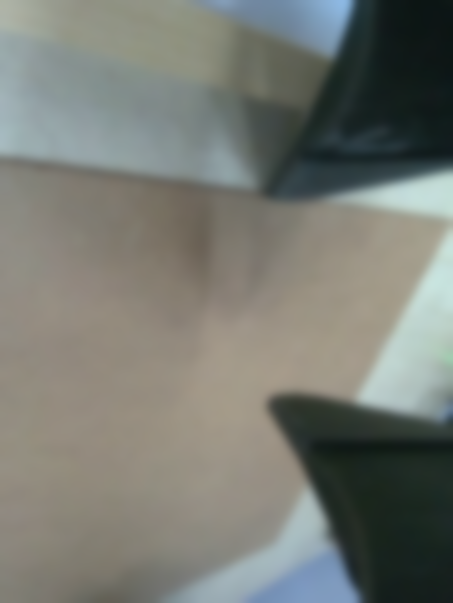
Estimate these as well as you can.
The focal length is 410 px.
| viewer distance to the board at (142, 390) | 0.168 m |
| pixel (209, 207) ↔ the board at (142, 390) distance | 0.080 m |
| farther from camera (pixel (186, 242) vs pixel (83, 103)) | pixel (186, 242) |
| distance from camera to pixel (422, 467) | 0.086 m |
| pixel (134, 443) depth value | 0.184 m |
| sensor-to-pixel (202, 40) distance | 0.105 m |
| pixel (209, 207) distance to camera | 0.135 m |
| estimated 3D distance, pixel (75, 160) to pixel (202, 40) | 0.046 m |
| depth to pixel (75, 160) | 0.106 m |
